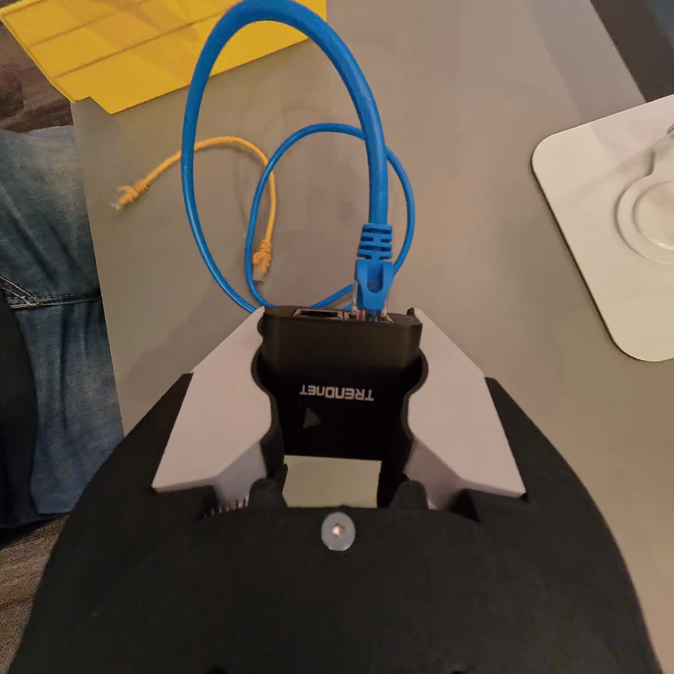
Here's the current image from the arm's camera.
> What's the z-distance of the spot at column 491, row 178 from the camera? (in millimetres)
277 millimetres
> What's the range from the camera to the spot at column 154, row 478? (in millimetres)
61 millimetres
> Compute the depth of the spot at column 580, row 389 in camera coordinates. (in millimetres)
243 millimetres
> dist the spot at column 672, row 184 to the spot at column 580, row 389? (in millimetres)
198 millimetres
> Please report the distance between the lens and the spot at column 89, row 445. (in millimetres)
321 millimetres
